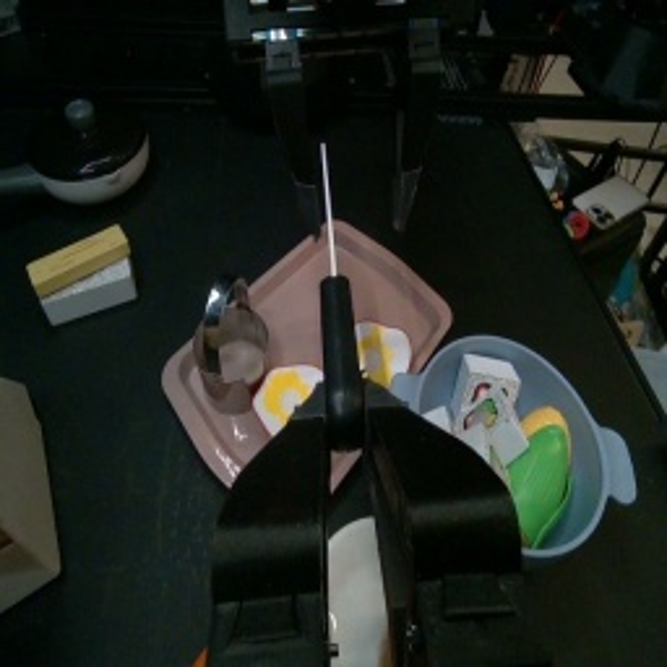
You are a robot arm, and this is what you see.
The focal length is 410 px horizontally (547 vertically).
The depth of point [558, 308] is 407 millimetres.
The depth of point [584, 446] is 261 millimetres.
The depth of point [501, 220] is 475 millimetres.
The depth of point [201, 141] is 514 millimetres.
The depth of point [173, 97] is 553 millimetres.
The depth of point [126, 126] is 443 millimetres.
